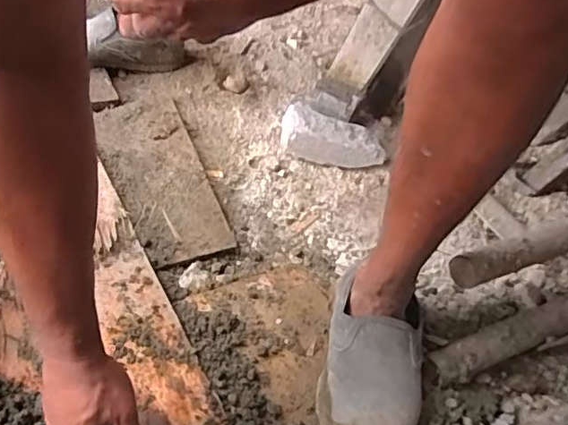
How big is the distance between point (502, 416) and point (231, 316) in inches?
12.74

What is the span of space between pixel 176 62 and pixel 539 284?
65.4 cm

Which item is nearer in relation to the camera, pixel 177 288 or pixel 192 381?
pixel 192 381

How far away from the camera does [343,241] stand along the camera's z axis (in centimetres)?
79.8

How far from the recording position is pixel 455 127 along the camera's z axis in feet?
1.657

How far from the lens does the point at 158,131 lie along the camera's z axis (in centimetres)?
82.8

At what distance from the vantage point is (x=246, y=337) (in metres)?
0.642

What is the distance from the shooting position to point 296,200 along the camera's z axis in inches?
32.59

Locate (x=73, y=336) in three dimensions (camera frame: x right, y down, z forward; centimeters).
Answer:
(-16.3, 9.7, 38.8)

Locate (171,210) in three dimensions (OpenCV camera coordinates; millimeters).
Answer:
(-160, -1, 741)

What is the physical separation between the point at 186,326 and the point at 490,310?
0.395 metres

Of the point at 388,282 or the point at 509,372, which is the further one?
the point at 509,372

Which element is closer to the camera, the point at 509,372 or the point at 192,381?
the point at 192,381

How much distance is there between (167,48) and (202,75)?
0.243 feet

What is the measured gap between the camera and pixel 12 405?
19.29 inches

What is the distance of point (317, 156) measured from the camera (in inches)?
33.95

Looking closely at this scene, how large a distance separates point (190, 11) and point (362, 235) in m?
0.466

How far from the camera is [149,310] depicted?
0.623 m

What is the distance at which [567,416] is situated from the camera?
55.8 centimetres

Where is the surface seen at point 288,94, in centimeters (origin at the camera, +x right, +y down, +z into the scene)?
(-0.2, -19.8, 97.7)

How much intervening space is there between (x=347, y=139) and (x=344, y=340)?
35.9 centimetres
